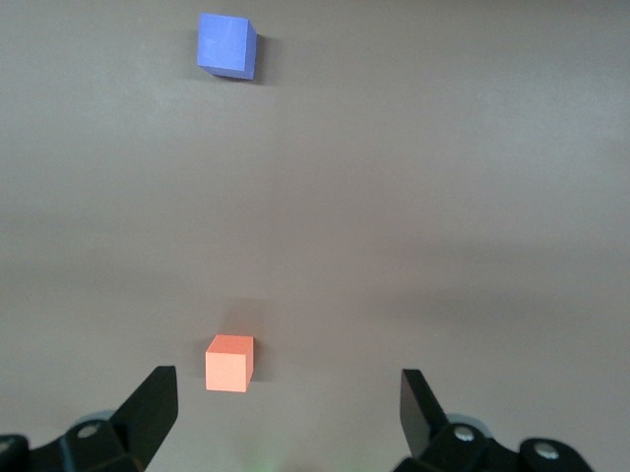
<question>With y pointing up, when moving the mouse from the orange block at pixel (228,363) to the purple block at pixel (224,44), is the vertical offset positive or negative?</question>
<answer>positive</answer>
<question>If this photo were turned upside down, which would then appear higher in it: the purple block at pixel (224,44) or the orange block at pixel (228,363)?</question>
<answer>the orange block</answer>
